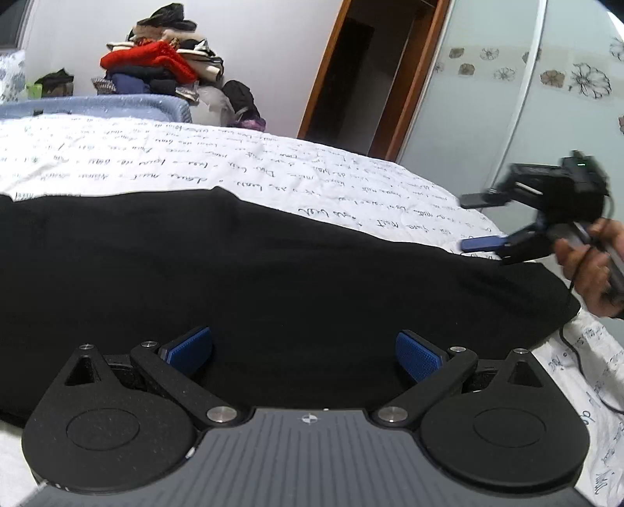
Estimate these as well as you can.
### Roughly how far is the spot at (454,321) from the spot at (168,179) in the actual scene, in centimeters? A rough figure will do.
About 32 centimeters

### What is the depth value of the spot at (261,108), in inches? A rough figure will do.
About 88 inches

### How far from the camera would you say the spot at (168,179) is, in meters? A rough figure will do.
About 0.29 meters

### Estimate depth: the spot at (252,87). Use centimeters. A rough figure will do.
About 210 centimeters

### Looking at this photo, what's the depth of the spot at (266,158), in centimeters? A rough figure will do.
About 48 centimeters

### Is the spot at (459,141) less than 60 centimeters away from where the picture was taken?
No

